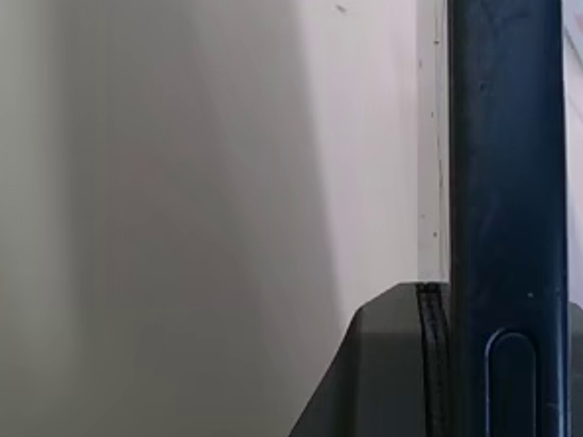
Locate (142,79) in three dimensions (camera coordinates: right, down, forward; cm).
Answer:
(-2.1, -2.0, 11.5)

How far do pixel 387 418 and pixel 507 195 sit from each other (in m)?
0.023

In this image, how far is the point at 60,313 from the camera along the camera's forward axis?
0.091 metres

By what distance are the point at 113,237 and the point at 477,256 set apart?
0.181ft

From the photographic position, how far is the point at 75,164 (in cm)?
10.0

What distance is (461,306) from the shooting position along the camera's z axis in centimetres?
6.0

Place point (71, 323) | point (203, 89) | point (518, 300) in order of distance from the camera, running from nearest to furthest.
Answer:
point (518, 300)
point (71, 323)
point (203, 89)

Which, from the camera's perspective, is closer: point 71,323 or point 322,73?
point 71,323

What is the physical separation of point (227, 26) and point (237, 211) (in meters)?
0.034

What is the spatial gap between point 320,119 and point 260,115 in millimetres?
23

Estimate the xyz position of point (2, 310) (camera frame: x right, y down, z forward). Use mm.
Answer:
(-30, 10, 86)

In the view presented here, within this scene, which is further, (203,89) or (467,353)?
(203,89)

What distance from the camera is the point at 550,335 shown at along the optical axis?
0.191 feet

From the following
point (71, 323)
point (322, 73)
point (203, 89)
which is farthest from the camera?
point (322, 73)

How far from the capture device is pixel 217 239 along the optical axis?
0.120 meters

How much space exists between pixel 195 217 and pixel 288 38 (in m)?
0.054

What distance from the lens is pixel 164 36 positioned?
0.122 meters

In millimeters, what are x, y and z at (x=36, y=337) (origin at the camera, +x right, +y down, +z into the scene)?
(-27, 13, 88)

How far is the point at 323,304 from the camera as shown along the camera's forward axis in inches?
5.70

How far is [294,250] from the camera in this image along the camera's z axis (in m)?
0.140

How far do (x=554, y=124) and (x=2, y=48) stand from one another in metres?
0.066

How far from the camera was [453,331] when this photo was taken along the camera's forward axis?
60 mm

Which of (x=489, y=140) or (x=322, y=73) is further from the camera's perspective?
(x=322, y=73)
